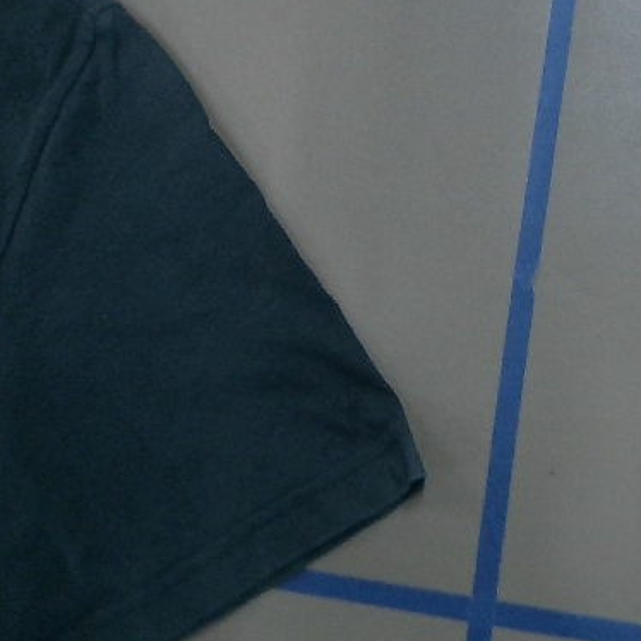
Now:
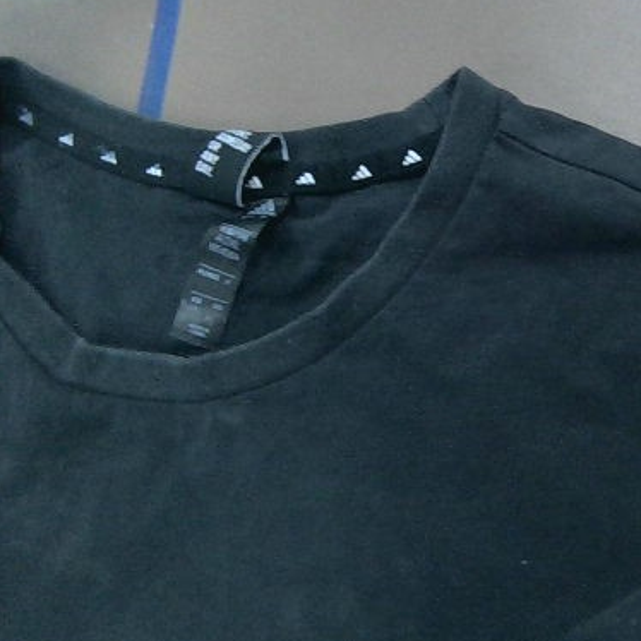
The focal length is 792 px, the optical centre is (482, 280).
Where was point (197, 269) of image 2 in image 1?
out of view
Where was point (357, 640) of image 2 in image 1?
out of view
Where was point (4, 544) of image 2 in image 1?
out of view
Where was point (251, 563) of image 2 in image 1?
out of view
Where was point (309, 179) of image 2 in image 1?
out of view
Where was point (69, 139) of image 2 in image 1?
out of view
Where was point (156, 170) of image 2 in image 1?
out of view
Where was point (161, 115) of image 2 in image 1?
out of view
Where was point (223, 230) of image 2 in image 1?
out of view
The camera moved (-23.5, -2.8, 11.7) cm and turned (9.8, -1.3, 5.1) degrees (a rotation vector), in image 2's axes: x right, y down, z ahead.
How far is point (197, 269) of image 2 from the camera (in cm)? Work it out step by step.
Match in image 1: out of view, so can't triangulate
Depth by eye: about 27.3 cm
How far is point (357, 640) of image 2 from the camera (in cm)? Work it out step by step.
Match in image 1: out of view, so can't triangulate
Depth by eye: about 23.7 cm
